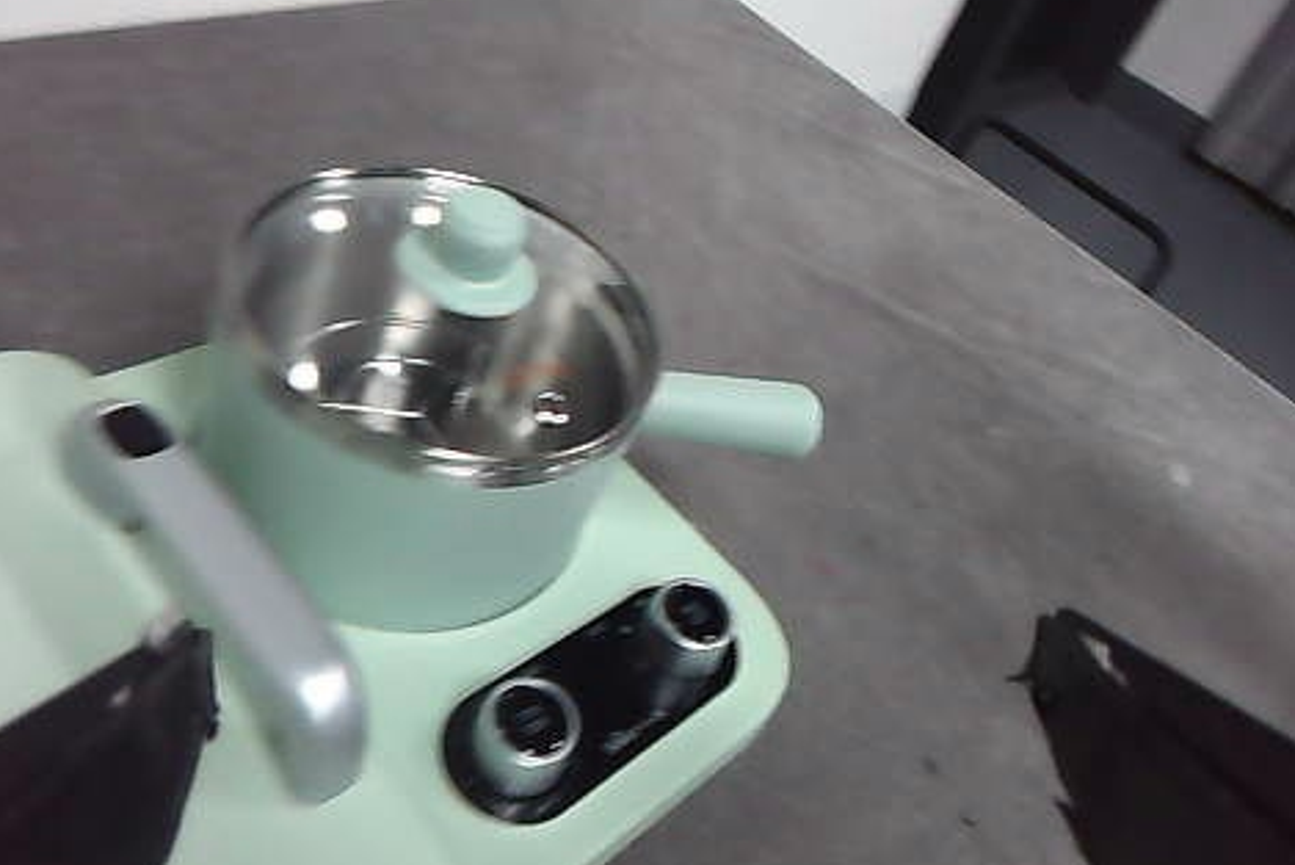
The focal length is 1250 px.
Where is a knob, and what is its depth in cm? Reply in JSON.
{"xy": [528, 719], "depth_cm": 41.2}
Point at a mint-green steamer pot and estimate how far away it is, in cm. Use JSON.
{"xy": [398, 438], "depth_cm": 39.2}
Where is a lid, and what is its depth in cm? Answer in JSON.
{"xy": [423, 313], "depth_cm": 42.8}
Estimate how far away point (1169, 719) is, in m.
0.096
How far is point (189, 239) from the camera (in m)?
0.644
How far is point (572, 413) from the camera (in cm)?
43.4
